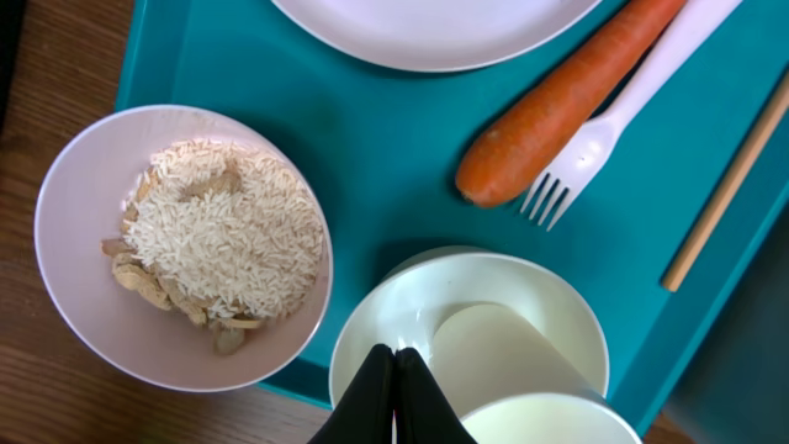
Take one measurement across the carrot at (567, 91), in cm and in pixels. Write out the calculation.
Real size: about 2.4 cm
Edges: (549, 75), (591, 113)
Size in pixels = sqrt((591 - 549)^2 + (113 - 75)^2) = 57 px
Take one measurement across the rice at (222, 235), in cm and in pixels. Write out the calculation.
Real size: about 7.3 cm
Edges: (180, 289), (281, 161)
Size in pixels = sqrt((281 - 180)^2 + (289 - 161)^2) = 163 px
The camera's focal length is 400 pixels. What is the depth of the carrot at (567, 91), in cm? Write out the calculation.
Distance = focal length * real size / size in pixels = 400 * 2.4 / 57 = 16.8 cm
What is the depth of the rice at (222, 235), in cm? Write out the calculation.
Distance = focal length * real size / size in pixels = 400 * 7.3 / 163 = 17.9 cm
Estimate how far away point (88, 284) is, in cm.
17.3
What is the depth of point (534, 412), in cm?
12.7
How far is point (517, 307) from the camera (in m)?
0.196
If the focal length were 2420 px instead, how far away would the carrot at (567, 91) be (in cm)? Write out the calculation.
Distance = focal length * real size / size in pixels = 2420 * 2.4 / 57 = 101.9 cm
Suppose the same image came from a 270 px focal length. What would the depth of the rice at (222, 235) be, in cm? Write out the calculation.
Distance = focal length * real size / size in pixels = 270 * 7.3 / 163 = 12.1 cm
